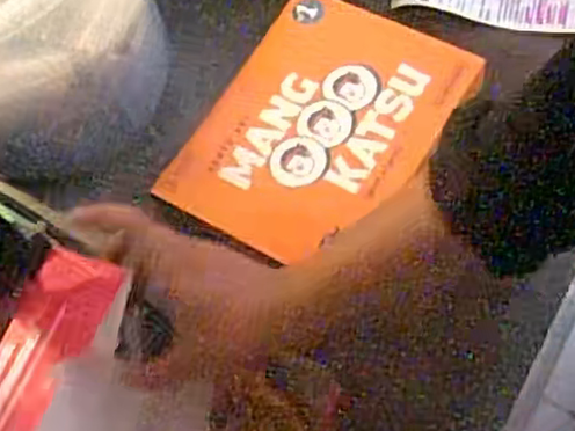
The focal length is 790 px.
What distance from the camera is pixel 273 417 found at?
50.8 centimetres

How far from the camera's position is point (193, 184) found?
57.9 centimetres

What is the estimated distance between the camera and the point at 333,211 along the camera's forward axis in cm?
55.4

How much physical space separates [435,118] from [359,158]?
2.53 inches

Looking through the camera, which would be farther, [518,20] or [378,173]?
[518,20]

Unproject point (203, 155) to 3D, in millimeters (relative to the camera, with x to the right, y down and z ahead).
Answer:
(-62, -45, 591)

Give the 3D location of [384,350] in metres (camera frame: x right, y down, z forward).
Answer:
(0.063, 0.086, 0.519)

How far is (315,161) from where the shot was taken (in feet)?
1.875

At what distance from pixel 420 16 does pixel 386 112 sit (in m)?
0.128

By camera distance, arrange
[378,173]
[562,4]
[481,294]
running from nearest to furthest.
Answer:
1. [481,294]
2. [378,173]
3. [562,4]

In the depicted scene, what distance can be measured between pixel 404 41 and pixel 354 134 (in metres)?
0.093

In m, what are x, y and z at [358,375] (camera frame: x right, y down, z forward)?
(0.046, 0.102, 0.519)

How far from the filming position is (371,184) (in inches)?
22.00

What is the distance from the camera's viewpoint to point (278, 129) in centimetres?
59.2

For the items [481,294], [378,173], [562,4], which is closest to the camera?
[481,294]

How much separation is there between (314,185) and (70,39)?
0.211m

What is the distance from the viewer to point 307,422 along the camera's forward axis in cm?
51.3

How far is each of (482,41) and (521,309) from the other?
253 mm

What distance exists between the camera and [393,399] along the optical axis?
52.2cm

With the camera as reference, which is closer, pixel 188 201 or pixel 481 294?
pixel 481 294

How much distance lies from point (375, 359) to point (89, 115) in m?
0.282

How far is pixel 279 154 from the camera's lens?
579mm

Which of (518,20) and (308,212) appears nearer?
(308,212)
